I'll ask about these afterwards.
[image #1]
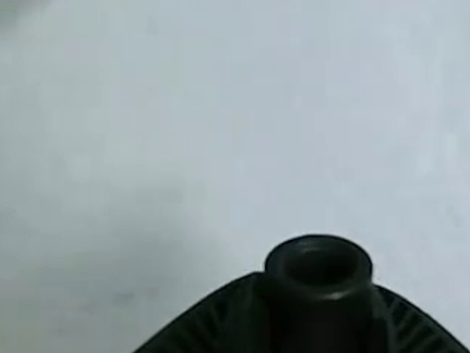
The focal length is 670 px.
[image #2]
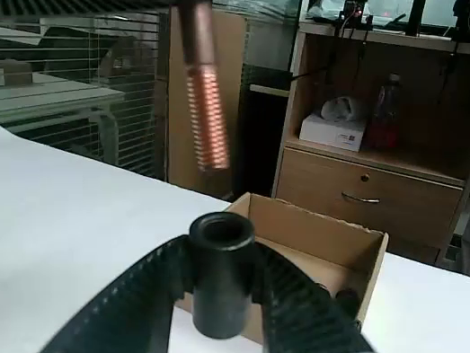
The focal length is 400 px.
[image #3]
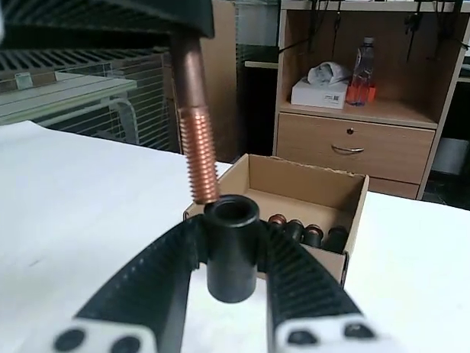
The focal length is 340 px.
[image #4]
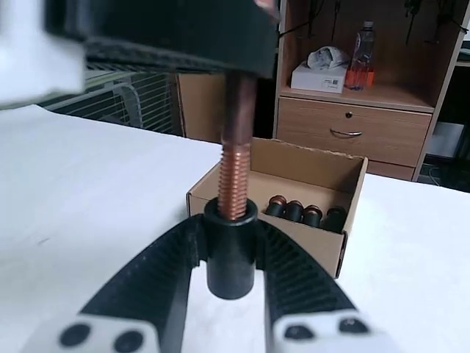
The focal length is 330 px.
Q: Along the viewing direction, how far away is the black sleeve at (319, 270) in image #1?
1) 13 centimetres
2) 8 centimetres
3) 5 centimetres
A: 1
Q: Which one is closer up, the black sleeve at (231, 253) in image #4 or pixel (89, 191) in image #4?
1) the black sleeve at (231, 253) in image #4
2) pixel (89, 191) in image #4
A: 1
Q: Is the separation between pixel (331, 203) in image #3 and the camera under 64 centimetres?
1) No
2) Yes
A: 2
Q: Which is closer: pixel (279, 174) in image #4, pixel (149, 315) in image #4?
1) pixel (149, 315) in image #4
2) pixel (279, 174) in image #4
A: 1
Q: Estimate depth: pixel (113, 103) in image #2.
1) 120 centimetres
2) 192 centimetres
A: 1
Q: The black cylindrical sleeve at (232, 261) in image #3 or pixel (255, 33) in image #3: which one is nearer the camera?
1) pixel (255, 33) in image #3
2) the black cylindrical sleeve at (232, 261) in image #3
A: 2
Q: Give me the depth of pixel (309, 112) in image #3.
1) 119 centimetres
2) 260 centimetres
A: 1
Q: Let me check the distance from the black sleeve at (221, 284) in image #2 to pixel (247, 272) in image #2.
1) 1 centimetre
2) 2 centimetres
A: 1
